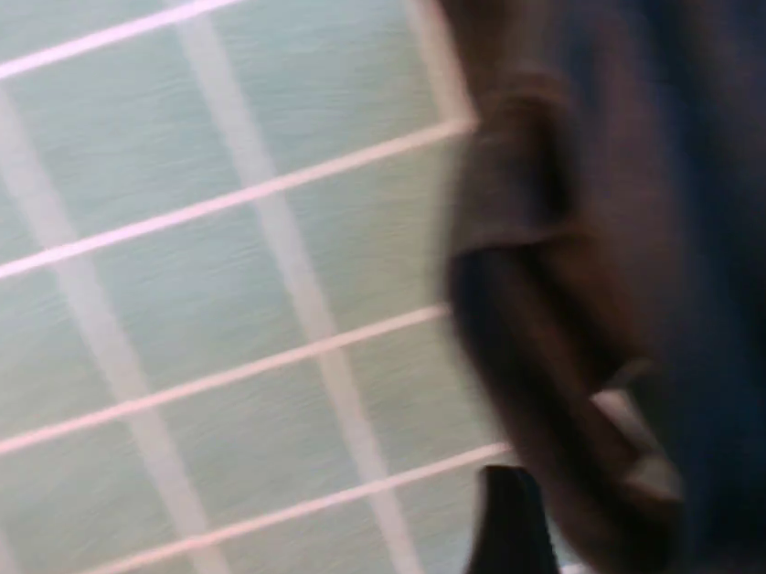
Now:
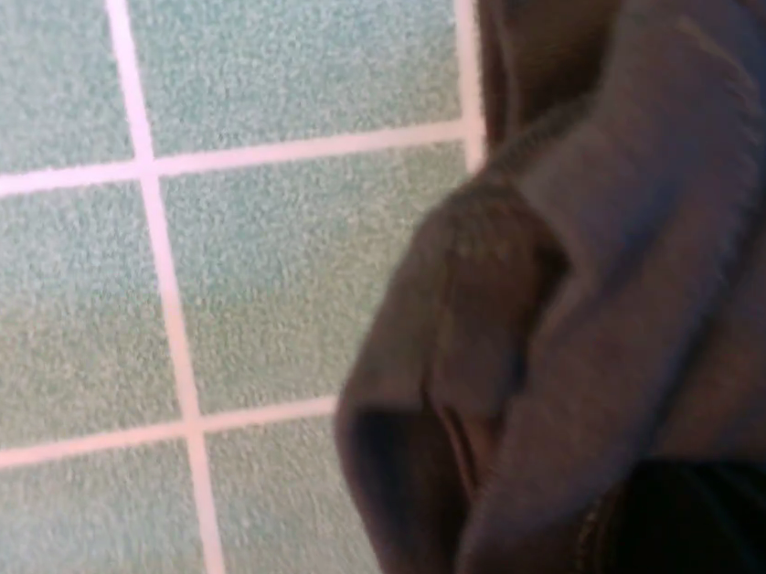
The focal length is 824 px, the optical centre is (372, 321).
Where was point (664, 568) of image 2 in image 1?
on the gripper
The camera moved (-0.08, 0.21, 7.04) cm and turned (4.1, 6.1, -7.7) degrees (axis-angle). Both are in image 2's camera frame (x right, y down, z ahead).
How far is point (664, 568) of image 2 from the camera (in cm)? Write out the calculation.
In image 1: it moves with the camera, so can't triangulate
Depth by eye ≈ 9.6 cm
